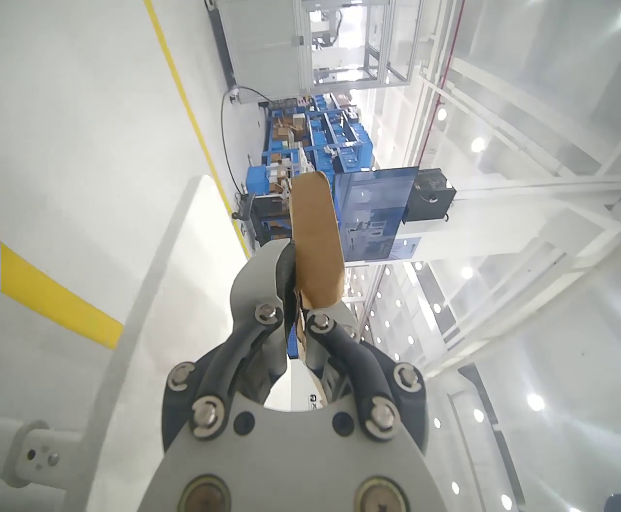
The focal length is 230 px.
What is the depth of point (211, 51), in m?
2.034
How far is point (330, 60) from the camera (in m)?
2.939
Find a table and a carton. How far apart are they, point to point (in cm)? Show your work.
Table: pixel (185, 252), depth ≈ 21.0 cm
Carton: pixel (315, 242), depth ≈ 12.7 cm
Gap across the image ≈ 11.2 cm
Depth gap = 21.0 − 12.7 = 8.3 cm
Distance = √(gap across the image² + depth gap²) = √(11.2² + 8.3²) = 13.9 cm
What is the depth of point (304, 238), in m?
0.129
